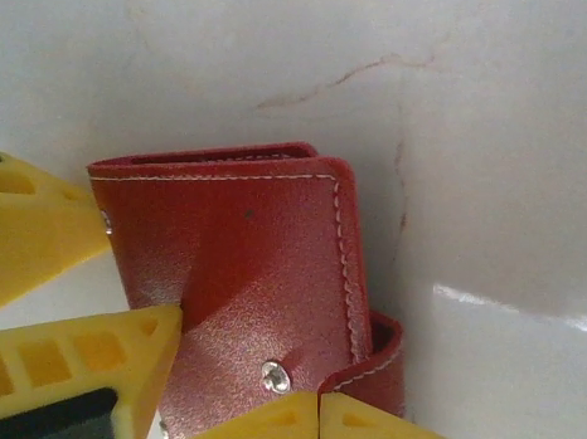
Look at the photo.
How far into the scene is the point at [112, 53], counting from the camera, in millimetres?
137
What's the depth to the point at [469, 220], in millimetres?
106
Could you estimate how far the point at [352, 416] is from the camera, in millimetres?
79
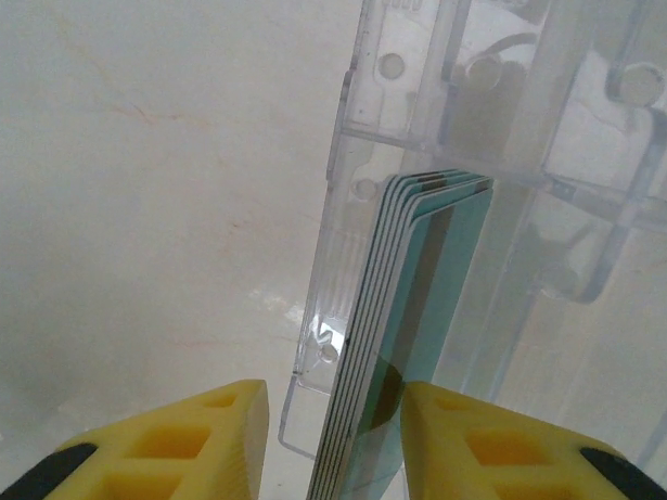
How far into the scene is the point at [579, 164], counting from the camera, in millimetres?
118
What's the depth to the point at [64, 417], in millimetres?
207
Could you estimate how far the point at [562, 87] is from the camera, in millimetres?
113
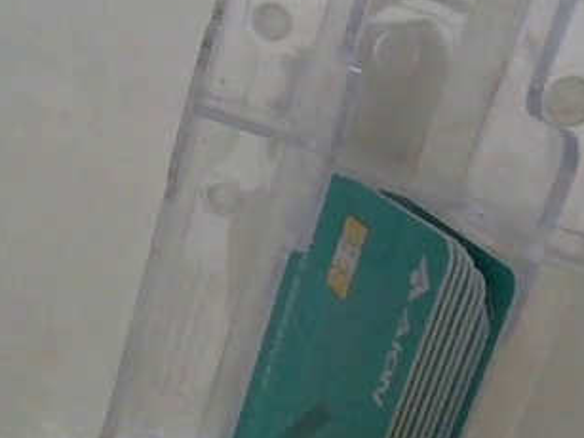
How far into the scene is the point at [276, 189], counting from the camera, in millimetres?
157
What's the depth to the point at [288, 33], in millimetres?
152
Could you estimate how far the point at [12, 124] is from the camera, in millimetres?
160
